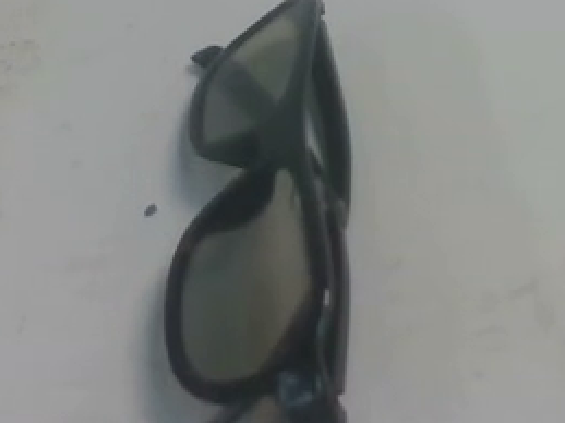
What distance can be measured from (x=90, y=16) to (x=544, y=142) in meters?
0.153

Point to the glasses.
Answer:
(243, 299)

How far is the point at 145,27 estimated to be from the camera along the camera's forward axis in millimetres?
400

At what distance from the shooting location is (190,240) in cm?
31.7

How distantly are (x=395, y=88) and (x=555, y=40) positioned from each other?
0.047m

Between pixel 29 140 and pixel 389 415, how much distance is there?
0.143 meters

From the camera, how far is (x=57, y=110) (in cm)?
37.9

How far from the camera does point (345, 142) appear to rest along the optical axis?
0.341m

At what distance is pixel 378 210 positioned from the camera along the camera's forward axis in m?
0.331

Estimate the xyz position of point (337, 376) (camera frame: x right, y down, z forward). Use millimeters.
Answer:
(11, 35, 280)

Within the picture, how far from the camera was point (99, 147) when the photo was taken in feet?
1.202

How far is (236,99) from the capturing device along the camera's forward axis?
1.106ft

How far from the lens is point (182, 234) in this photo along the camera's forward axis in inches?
13.21

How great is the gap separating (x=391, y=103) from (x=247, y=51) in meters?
0.042

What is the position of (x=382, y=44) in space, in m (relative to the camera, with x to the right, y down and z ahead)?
(0.029, -0.048, 0.375)
